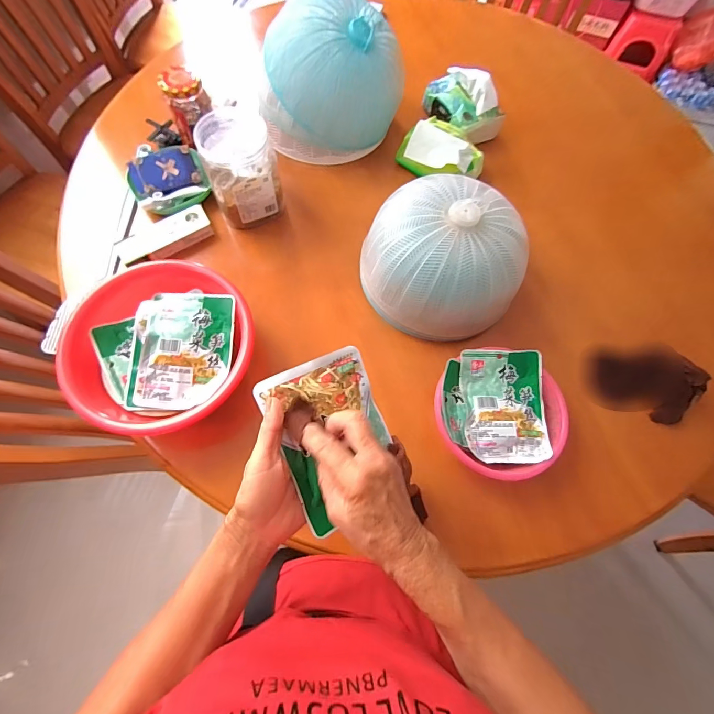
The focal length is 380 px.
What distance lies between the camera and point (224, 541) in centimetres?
31.3

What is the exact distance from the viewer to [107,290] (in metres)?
0.49

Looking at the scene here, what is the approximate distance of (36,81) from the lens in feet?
3.38

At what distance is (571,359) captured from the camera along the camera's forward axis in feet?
1.80

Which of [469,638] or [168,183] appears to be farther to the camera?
[168,183]

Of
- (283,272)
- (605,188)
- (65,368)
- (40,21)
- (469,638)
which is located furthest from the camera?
(40,21)

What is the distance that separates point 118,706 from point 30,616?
50.00 inches

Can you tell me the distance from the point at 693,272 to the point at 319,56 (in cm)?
69.6

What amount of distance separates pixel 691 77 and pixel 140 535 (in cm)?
308.4

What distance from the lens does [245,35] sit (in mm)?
1997

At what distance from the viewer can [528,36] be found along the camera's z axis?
0.81 meters

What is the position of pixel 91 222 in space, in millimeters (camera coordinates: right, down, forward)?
(-462, -234, 654)

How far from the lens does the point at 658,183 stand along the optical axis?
27.12 inches

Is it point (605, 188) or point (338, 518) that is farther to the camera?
point (605, 188)

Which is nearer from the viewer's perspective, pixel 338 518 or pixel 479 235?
pixel 338 518

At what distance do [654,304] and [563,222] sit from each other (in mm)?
202

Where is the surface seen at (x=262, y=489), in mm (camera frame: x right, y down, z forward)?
(-78, 109, 314)

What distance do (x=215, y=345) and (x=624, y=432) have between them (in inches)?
22.75

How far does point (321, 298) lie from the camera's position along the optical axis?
23.36 inches

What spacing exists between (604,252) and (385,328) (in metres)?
0.42

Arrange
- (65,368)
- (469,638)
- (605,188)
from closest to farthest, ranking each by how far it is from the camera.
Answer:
(469,638), (65,368), (605,188)

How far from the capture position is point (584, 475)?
0.52 metres

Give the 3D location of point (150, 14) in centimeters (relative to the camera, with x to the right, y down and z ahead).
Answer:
(-74.0, -122.8, 133.5)
